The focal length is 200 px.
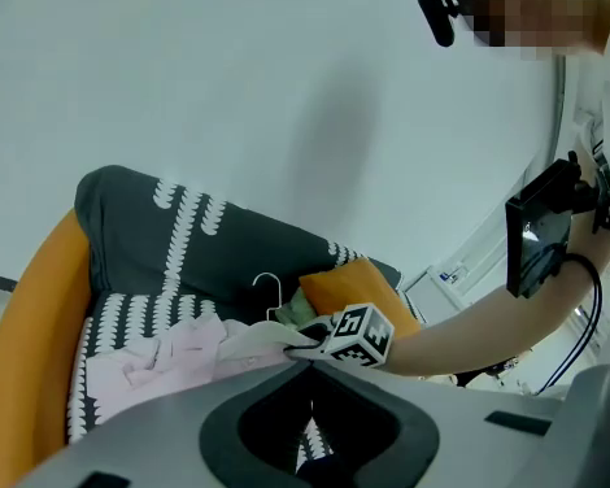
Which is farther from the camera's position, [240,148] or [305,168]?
[305,168]

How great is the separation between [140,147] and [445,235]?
1.57m

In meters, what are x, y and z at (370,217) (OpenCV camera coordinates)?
(0.269, -0.113, 0.788)

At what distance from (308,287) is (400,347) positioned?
0.40 metres

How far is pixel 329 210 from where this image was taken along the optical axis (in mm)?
688

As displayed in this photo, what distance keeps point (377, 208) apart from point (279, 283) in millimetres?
487

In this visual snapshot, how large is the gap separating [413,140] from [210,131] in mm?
663

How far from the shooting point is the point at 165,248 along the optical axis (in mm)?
442

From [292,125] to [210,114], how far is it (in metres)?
0.20

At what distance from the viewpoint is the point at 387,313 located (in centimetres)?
60.3

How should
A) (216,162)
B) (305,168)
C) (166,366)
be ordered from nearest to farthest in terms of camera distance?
(166,366) → (216,162) → (305,168)

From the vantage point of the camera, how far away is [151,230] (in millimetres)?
408

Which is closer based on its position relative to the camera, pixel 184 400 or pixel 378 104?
pixel 184 400

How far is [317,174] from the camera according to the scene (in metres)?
0.59

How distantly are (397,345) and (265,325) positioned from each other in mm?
225

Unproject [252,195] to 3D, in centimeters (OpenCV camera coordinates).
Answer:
(-15.0, -14.2, 55.4)

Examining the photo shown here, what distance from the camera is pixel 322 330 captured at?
1.148 feet

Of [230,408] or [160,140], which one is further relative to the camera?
[160,140]

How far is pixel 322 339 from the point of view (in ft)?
1.06

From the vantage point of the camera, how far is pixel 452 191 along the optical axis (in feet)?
2.99

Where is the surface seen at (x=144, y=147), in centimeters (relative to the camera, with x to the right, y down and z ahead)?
(-36.4, -23.1, 36.1)

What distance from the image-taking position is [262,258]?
0.61m

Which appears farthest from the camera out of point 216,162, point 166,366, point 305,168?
point 305,168
